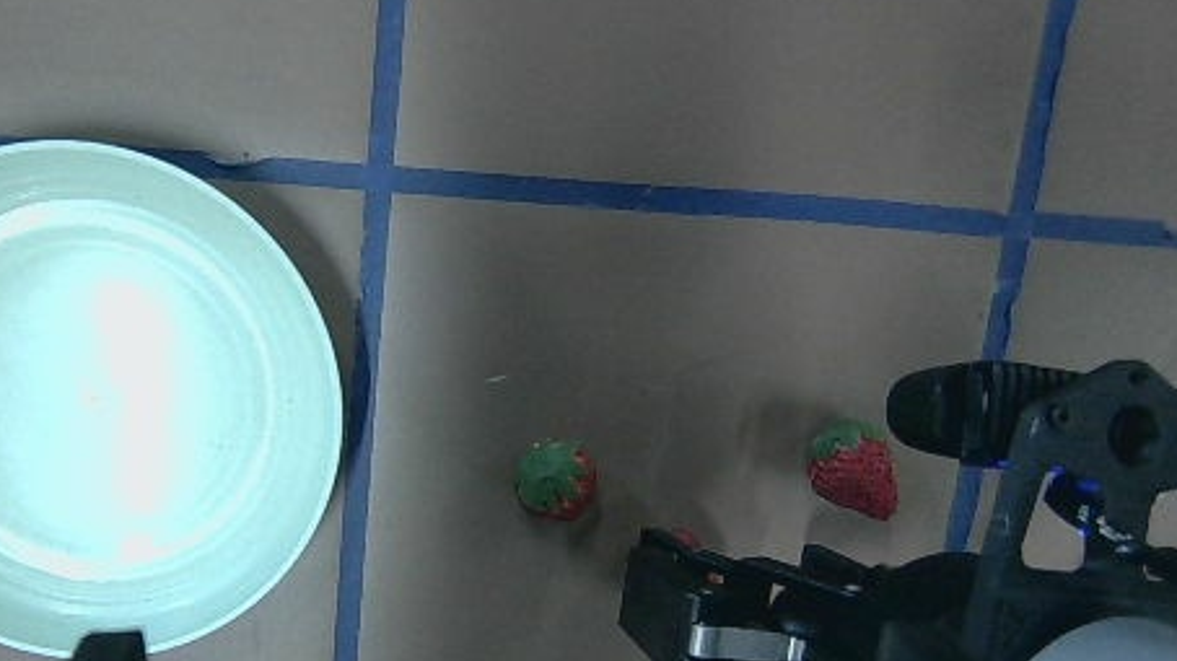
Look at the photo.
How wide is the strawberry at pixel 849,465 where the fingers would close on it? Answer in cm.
approximately 3.0 centimetres
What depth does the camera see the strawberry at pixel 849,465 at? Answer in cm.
approximately 44.1 centimetres
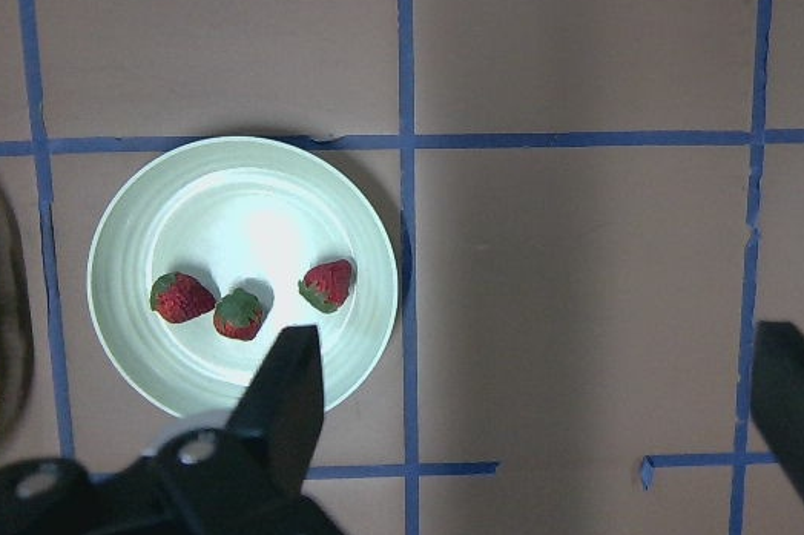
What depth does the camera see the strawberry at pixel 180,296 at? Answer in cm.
approximately 46.0 centimetres
